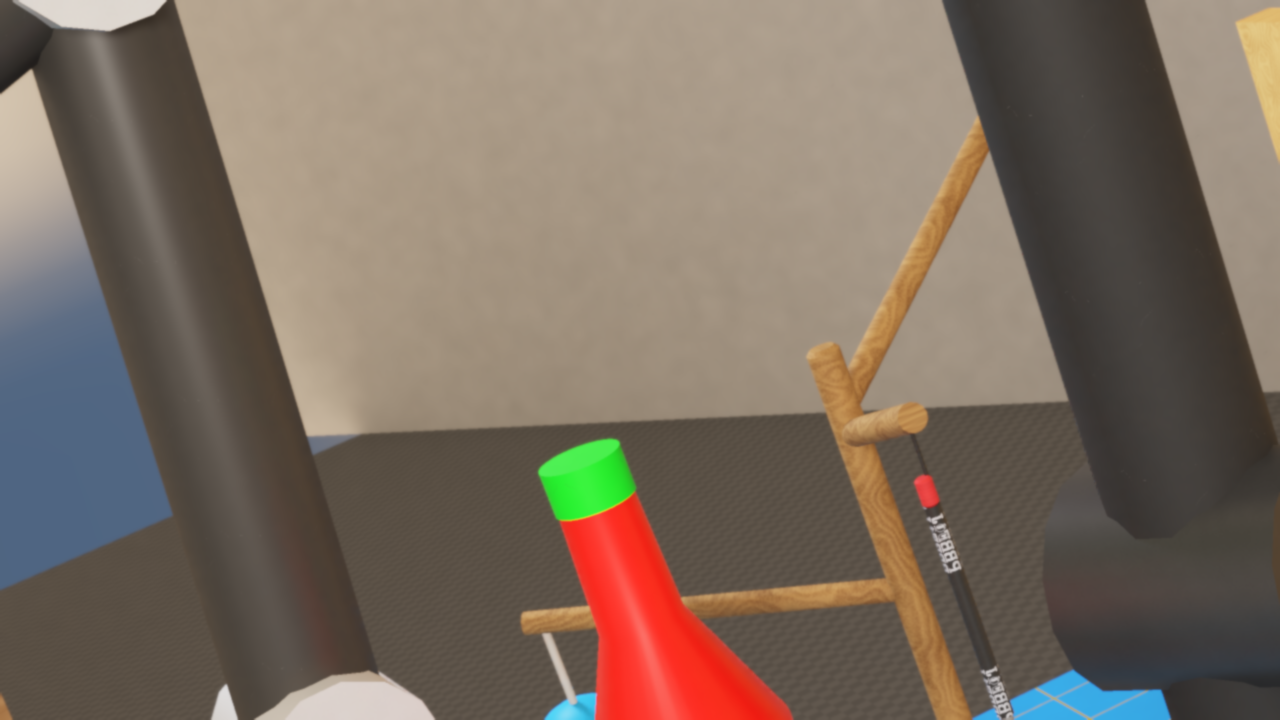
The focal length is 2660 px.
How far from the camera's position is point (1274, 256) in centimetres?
373.1

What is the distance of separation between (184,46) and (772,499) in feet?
10.605

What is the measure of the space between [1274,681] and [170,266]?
43.0 cm

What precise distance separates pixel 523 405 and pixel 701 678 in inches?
168.44

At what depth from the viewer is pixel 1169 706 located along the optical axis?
3.194ft

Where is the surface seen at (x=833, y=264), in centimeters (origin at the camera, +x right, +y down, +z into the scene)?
(31.9, -15.8, 438.9)

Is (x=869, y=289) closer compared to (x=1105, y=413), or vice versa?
(x=1105, y=413)

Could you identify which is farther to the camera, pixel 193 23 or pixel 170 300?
pixel 193 23

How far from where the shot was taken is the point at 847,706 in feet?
10.783

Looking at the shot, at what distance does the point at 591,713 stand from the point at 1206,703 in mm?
342

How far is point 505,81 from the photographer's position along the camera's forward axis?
4.810 metres

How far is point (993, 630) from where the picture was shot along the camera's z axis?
3.352 metres

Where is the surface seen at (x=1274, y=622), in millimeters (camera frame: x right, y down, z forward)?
(216, 89, 905)

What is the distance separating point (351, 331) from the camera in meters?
5.532

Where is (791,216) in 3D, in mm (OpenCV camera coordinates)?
(251, -238, 4414)

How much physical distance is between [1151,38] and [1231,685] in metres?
0.230

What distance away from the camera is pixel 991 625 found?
3370mm

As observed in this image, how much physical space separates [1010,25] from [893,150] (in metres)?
3.305

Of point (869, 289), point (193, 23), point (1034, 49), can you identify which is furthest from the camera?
point (193, 23)

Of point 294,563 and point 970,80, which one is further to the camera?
point 294,563

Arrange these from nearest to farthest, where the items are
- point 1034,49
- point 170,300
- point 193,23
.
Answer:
point 1034,49 → point 170,300 → point 193,23

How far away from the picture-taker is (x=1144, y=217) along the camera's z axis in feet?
2.968

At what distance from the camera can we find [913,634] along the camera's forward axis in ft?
3.807
